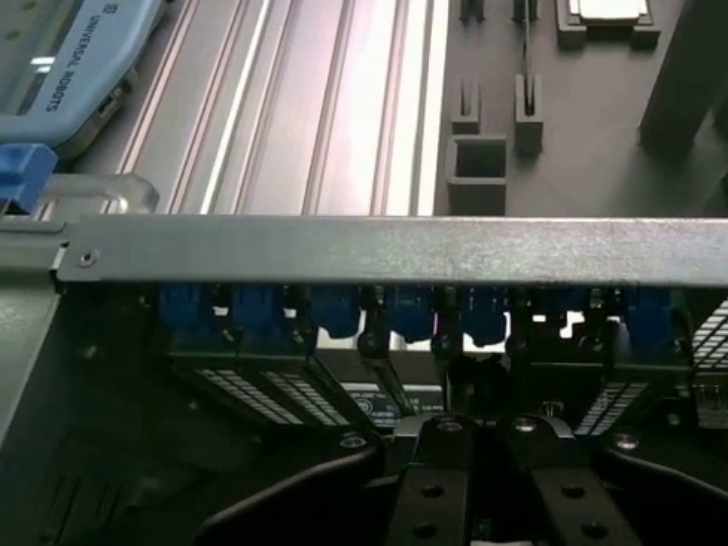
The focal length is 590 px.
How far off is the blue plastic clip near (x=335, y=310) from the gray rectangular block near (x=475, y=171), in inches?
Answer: 6.7
